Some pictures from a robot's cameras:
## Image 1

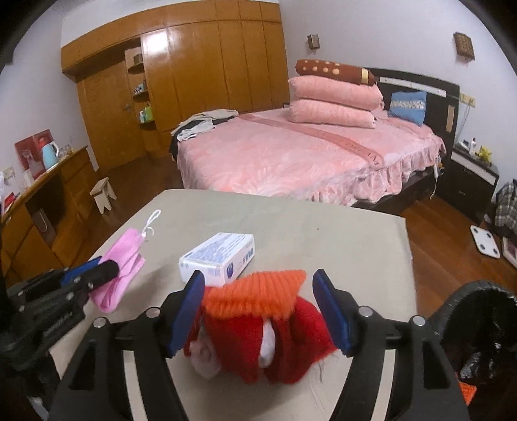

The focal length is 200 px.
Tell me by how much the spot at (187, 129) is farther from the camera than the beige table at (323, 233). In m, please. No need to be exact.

1.0

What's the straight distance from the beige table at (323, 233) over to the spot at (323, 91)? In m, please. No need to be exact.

1.1

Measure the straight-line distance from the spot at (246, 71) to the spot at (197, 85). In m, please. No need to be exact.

0.8

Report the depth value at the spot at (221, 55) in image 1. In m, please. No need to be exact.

2.2

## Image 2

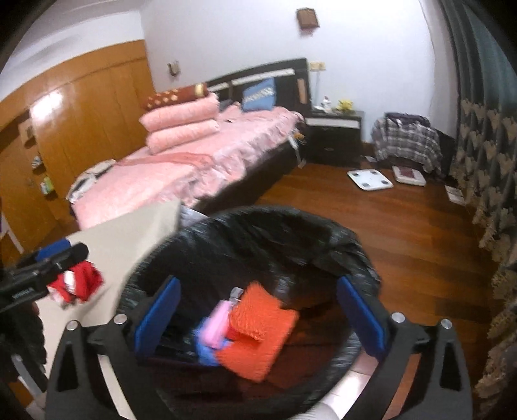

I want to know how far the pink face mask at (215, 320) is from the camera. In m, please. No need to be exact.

0.3

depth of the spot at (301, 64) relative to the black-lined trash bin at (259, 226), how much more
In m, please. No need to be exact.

1.1

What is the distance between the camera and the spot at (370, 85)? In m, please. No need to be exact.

1.3

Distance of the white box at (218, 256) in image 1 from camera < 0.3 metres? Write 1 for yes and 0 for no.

1

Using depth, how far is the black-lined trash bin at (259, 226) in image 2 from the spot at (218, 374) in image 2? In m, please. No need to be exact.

0.3

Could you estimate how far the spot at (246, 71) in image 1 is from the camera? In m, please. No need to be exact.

2.5

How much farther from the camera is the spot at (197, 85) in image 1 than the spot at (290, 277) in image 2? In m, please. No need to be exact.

2.0

